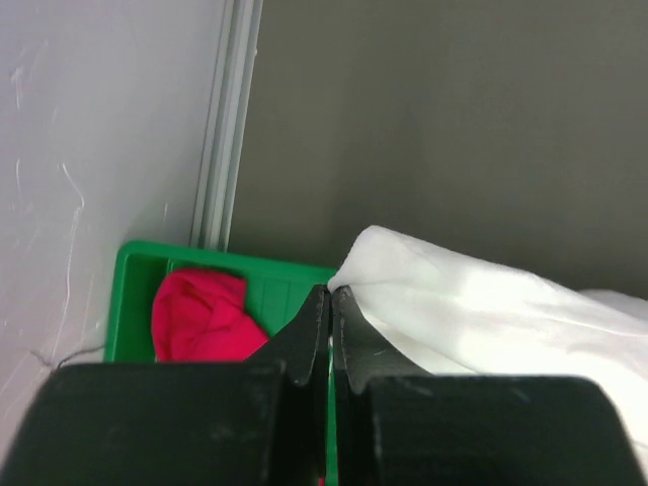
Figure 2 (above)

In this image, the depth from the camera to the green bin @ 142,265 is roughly 36.9 cm.
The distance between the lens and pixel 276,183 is 39.4 cm.
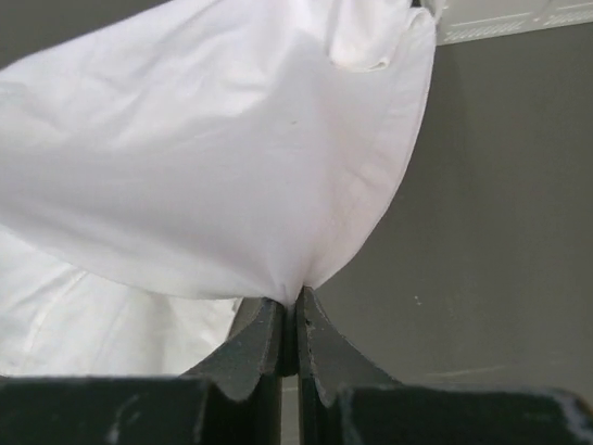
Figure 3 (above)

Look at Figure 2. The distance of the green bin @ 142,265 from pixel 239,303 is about 9.7 cm.
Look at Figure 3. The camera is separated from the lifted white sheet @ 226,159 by 34.0 cm.
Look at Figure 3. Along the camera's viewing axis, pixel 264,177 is 32.5 cm out.
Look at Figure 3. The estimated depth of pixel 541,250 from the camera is 32.6 cm.
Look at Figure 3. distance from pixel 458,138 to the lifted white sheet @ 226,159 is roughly 18.8 cm
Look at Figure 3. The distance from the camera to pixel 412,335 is 32.7 cm.
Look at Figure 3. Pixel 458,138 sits 34.4 cm from the camera.
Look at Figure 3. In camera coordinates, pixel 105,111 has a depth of 36.5 cm.
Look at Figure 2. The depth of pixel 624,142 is 33.5 cm.
